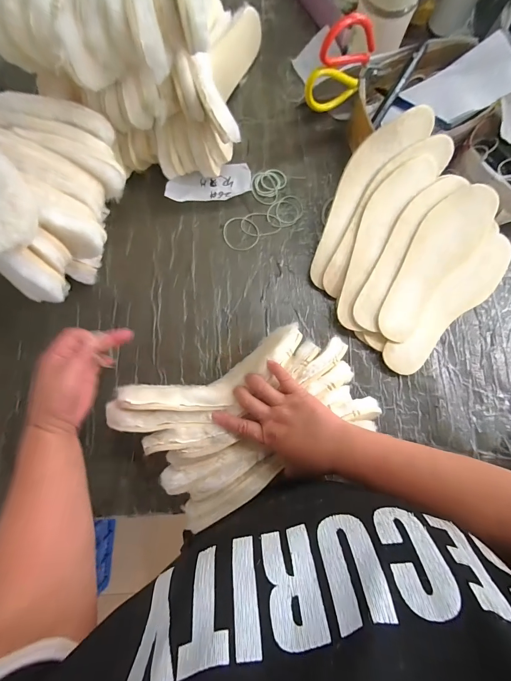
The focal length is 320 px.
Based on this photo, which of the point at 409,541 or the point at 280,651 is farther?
the point at 409,541

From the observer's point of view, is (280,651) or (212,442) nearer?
(280,651)

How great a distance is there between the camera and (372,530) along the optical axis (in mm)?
224

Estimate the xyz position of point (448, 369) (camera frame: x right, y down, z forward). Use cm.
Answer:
(30.1, 4.5, 50.4)

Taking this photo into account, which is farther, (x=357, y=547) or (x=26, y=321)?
(x=26, y=321)

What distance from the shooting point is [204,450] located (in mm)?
406

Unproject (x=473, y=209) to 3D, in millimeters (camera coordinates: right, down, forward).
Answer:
(330, -198, 488)

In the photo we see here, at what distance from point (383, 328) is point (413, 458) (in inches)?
8.91

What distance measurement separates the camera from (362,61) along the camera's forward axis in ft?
1.486

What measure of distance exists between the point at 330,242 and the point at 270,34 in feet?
1.377

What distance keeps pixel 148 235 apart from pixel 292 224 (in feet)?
0.802

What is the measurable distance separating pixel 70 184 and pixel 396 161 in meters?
0.435

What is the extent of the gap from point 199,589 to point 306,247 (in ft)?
1.550

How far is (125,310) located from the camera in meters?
0.531

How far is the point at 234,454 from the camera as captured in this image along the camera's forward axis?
417 millimetres

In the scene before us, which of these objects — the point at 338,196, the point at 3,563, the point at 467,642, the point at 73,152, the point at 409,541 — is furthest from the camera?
the point at 338,196

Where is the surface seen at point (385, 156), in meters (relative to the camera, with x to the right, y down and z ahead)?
(0.184, -0.262, 0.458)

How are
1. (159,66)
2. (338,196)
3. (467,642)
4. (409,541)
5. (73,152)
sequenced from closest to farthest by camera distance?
(467,642) < (409,541) < (159,66) < (73,152) < (338,196)

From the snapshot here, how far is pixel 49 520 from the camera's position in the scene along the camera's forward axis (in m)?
0.323

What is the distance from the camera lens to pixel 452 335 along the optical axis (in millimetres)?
513

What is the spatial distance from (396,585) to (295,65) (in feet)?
2.373

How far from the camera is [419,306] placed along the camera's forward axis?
0.499m

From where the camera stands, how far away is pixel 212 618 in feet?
0.645
